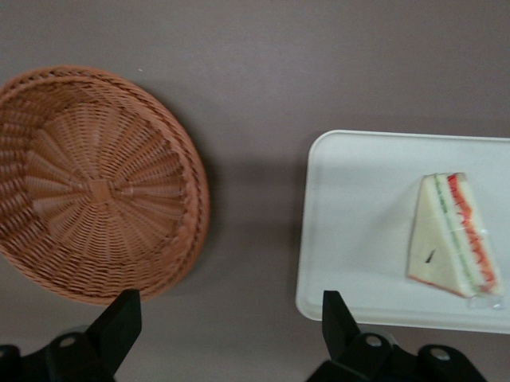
Suppose the basket at pixel column 96, row 183 gets bumped leftward in the photo. Does that move it toward the centre?
A) yes
B) no
B
Suppose the sandwich and a cup placed at the exact middle of the image trade positions. Which way does the cup travel, right or left?
A) right
B) left
A
